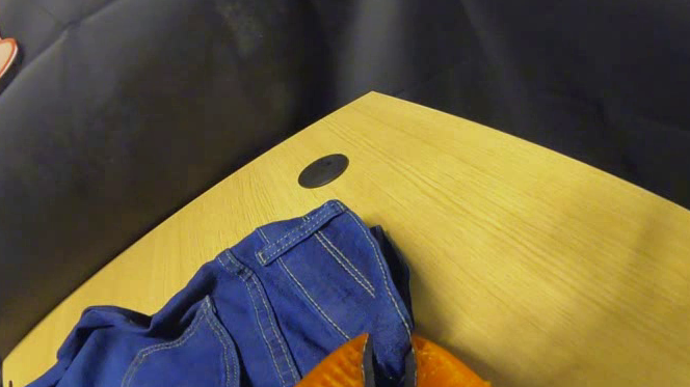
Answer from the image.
[request] Checking: how far is point x=616, y=299 from my camera right now?
[reply] About 114 mm
[request] Identify whichever of point x=529, y=249 and point x=579, y=320 lies farther from the camera.
[reply] Point x=529, y=249
[request] From where the camera stands, is point x=326, y=100 or point x=610, y=213 closer?
[reply] Point x=610, y=213
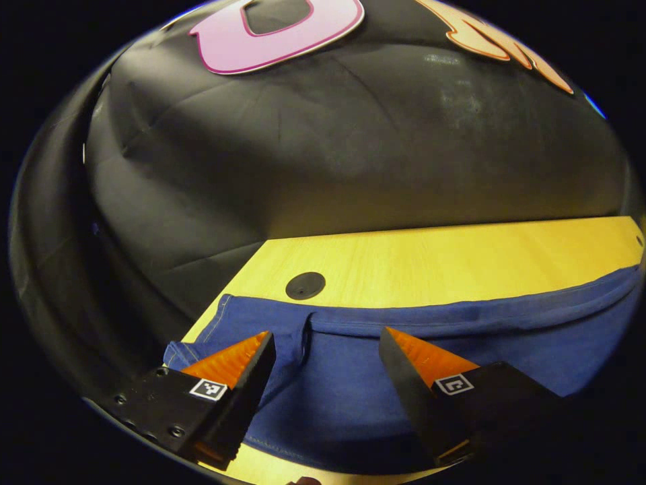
[request] Checking: how far is the yellow wooden table @ x=433, y=256 from my camera right now?
[reply] About 266 mm
[request] Identify whichever of point x=488, y=341 and point x=421, y=169 lies farther from the camera.
[reply] Point x=421, y=169
[request] From where the camera stands, is point x=387, y=346 or point x=357, y=143 closer?
[reply] Point x=387, y=346
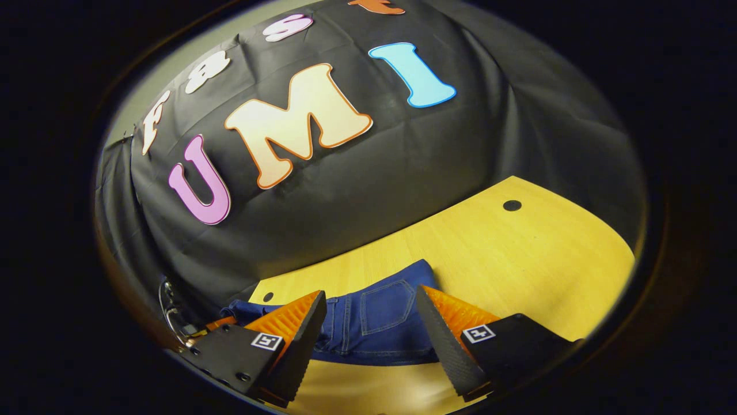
[request] Checking: how far is the jeans @ x=374, y=323 from my camera right now?
[reply] About 319 mm
[request] Identify whichever of point x=282, y=263 and point x=349, y=79 lies farther from the camera.
[reply] Point x=282, y=263
[request] From where the camera stands, is point x=459, y=108 or point x=464, y=199 closer?
[reply] Point x=459, y=108
